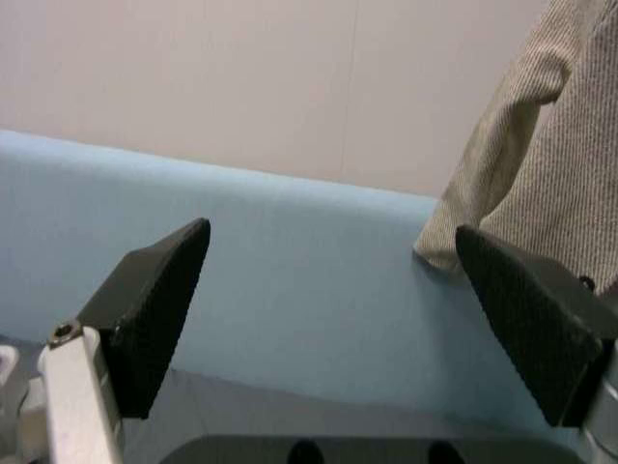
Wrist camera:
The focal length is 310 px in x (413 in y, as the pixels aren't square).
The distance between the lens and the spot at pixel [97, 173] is 0.41 metres.
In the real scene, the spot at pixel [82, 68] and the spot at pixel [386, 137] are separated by 0.66 metres, point to point.
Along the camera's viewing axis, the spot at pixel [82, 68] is 0.61 metres out.
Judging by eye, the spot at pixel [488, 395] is 0.42 metres from the camera.
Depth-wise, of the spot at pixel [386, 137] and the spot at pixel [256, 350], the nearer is the spot at pixel [256, 350].
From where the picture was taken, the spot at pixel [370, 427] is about 0.42 metres away.
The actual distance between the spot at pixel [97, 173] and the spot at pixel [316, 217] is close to 0.29 metres.
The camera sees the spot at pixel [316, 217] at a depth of 0.40 metres.
